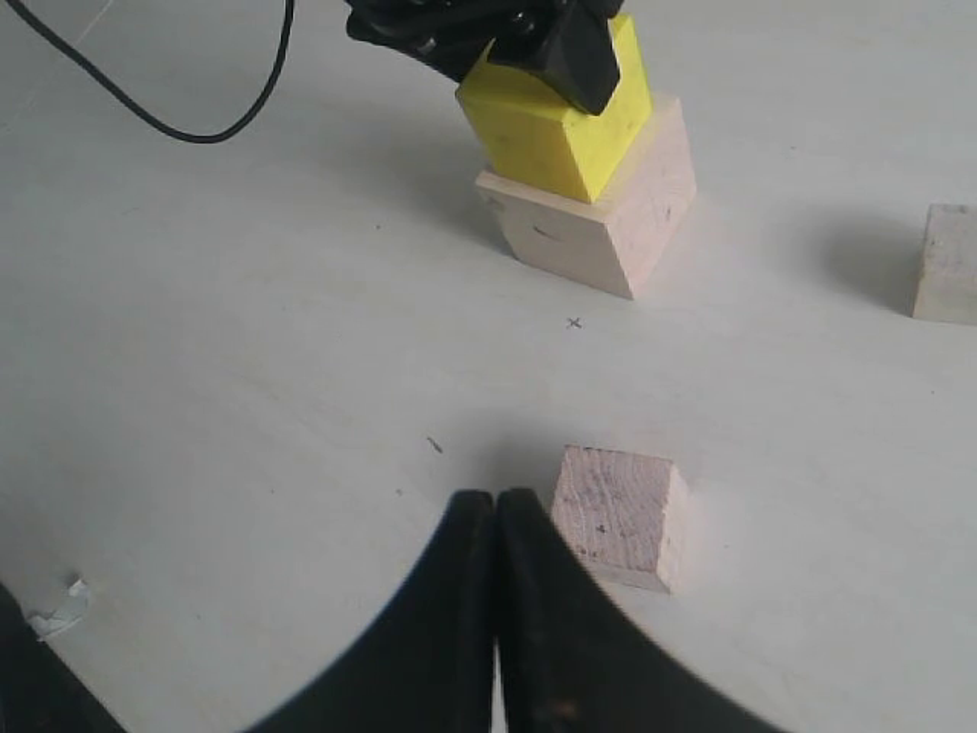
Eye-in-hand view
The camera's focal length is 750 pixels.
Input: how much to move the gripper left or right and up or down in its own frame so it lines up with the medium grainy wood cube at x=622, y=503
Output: right: 5.9 centimeters; down: 10.8 centimeters
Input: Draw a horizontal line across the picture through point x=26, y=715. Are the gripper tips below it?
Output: no
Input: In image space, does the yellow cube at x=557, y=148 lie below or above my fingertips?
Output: above
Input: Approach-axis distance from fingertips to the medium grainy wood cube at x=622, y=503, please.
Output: 17.9 centimeters
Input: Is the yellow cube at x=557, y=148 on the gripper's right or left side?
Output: right
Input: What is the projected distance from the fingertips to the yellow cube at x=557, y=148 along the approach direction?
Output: 24.3 centimeters
